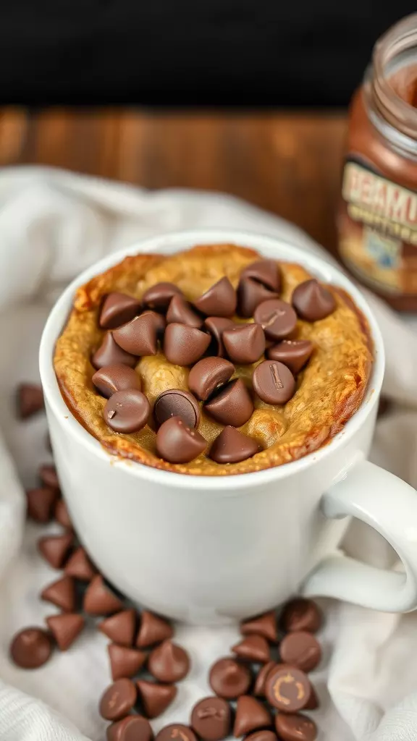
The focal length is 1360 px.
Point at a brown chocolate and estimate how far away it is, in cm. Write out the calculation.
Position in the image: (231, 404)
Edges: (213, 419), (247, 390)
Size in the image = √((247 − 213)² + (419 − 390)²) = 45 px
Actual size ≈ 1.1 cm
Depth = focal length × actual size ÷ size in the image = 1360 × 1.1 ÷ 45 = 33.2 cm
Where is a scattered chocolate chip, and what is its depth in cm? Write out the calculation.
Position in the image: (287, 688)
Edges: (276, 667), (298, 710)
Size in the image = √((298 − 276)² + (710 − 667)²) = 48 px
Actual size ≈ 1.3 cm
Depth = focal length × actual size ÷ size in the image = 1360 × 1.3 ÷ 48 = 36.8 cm
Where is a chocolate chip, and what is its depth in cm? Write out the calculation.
Position in the image: (179, 441)
Edges: (157, 432), (202, 452)
Size in the image = √((202 − 157)² + (452 − 432)²) = 49 px
Actual size ≈ 1.2 cm
Depth = focal length × actual size ÷ size in the image = 1360 × 1.2 ÷ 49 = 33.3 cm
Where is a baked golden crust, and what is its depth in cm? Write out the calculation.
Position in the image: (156, 373)
Edges: (61, 338), (365, 384)
Size in the image = √((365 − 61)² + (384 − 338)²) = 307 px
Actual size ≈ 7.8 cm
Depth = focal length × actual size ÷ size in the image = 1360 × 7.8 ÷ 307 = 34.6 cm
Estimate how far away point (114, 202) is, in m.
0.45
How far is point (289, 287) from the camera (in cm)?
36.7
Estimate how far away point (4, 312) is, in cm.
41.8
